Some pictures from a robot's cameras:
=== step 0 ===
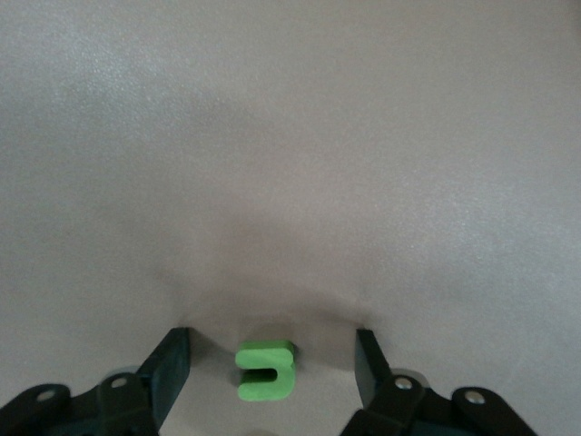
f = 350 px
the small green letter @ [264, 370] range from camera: 15.2 cm
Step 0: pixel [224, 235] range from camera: 14.3 cm
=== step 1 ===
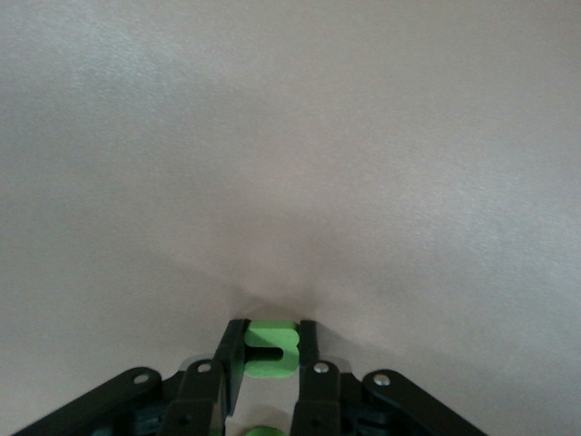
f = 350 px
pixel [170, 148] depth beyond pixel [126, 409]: 4.4 cm
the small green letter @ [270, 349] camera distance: 15.2 cm
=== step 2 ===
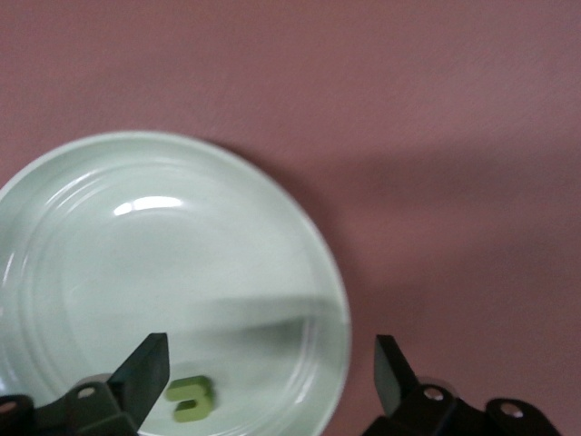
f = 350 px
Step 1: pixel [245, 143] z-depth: 14.2 cm
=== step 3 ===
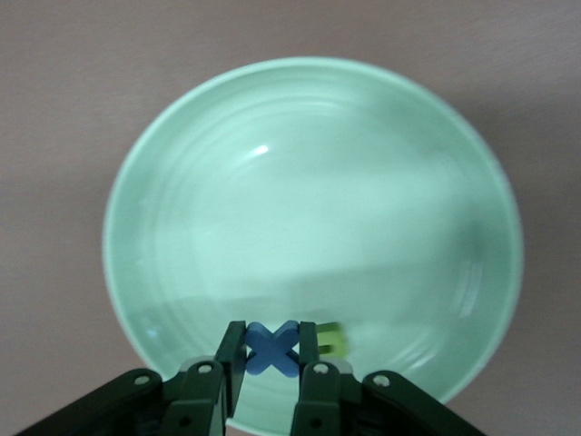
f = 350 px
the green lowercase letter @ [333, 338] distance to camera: 19.3 cm
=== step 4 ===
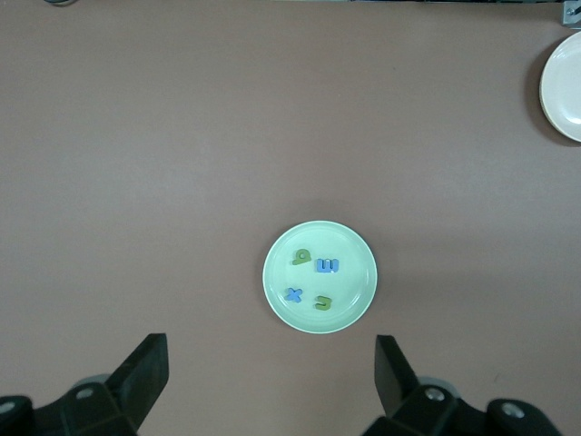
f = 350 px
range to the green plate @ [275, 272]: 63.1 cm
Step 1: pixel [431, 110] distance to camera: 13.9 cm
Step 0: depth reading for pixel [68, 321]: 14.8 cm
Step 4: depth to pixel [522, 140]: 63.8 cm
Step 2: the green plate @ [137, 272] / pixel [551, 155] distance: 22.4 cm
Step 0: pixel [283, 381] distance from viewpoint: 14.3 cm
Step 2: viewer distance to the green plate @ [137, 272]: 19.1 cm
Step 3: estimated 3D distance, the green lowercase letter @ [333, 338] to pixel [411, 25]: 16.1 cm
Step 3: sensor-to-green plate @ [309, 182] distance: 17.9 cm
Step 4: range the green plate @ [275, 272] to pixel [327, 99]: 32.4 cm
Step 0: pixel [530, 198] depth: 14.1 cm
